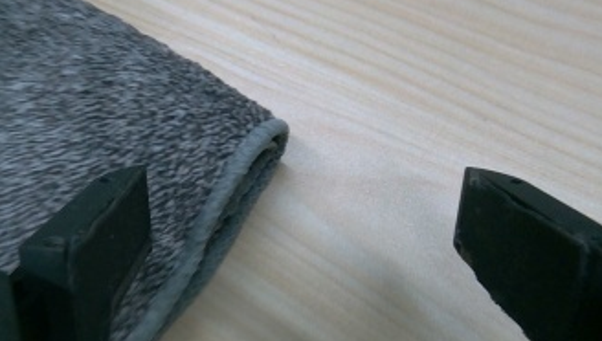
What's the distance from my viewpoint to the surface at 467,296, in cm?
That's 12.1 cm.
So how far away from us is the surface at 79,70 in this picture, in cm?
The surface at 79,70 sits about 10.9 cm away.
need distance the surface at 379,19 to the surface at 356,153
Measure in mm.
The distance is about 64 mm.
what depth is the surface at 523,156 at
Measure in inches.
Its depth is about 5.6 in.
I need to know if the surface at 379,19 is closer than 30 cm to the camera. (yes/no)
Yes.
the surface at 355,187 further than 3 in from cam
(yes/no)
Yes.
